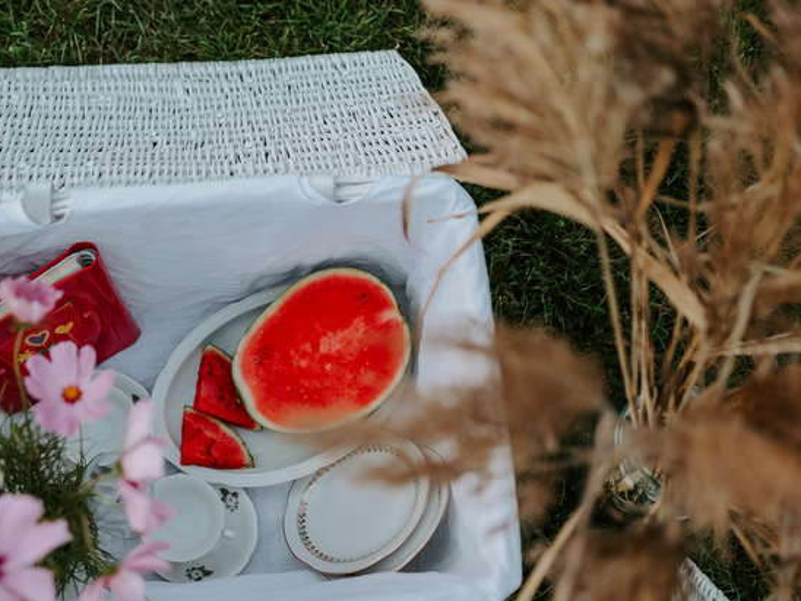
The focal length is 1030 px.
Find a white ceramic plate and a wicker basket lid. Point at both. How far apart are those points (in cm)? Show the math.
White ceramic plate: at (259, 442), depth: about 116.8 cm
Wicker basket lid: at (186, 126), depth: about 115.2 cm
Difference in the image plane: about 36.4 cm
Depth difference = 116.8 - 115.2 = 1.6 cm
Distance = sqrt(difference in the image plane^2 + depth difference^2) = sqrt(36.4^2 + 1.6^2) = 36.4 cm
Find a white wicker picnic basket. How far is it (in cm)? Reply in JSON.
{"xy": [200, 253], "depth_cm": 108.6}
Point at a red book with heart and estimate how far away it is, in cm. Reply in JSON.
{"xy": [63, 323], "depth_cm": 104.6}
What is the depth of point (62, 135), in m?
1.11
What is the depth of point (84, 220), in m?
1.01
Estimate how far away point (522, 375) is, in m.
0.68
